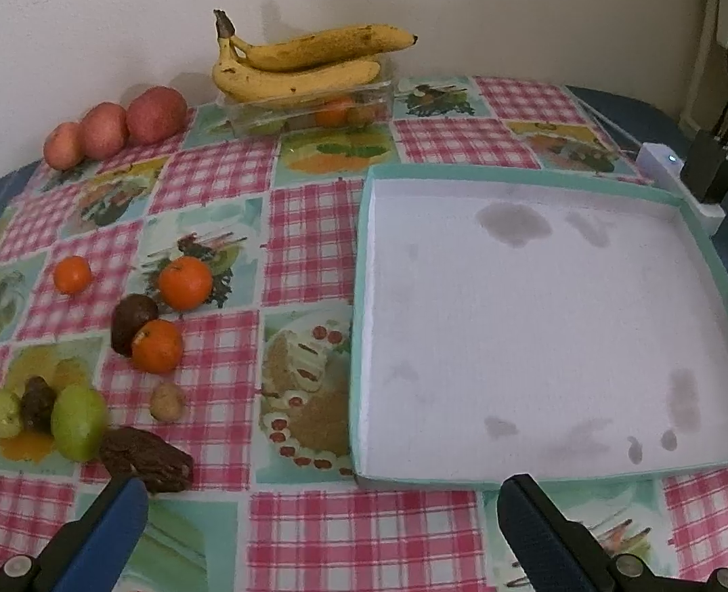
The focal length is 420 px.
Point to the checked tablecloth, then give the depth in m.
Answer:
(363, 564), 0.172 m

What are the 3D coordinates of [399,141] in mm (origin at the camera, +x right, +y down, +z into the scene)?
(36, -150, 385)

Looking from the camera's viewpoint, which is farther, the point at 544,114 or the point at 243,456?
the point at 544,114

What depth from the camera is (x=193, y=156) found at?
0.41 metres

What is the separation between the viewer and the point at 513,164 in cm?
34.9

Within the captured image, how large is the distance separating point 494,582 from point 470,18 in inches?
22.73

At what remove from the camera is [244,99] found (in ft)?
1.20

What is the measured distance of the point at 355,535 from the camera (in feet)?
0.60

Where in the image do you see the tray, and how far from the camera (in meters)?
[361, 327], 0.223 meters

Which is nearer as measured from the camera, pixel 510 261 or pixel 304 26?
pixel 510 261

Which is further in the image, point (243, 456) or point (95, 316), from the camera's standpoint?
point (95, 316)

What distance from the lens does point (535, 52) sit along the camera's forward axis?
469mm

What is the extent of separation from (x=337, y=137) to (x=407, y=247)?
174 mm

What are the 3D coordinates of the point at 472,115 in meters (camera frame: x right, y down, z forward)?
(0.125, -0.206, 0.430)

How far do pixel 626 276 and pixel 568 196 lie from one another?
0.08 m

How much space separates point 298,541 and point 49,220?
0.44m

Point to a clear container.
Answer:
(307, 114)

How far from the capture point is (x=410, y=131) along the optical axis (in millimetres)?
400

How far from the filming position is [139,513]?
8.5 cm

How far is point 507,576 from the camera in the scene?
16.2 centimetres
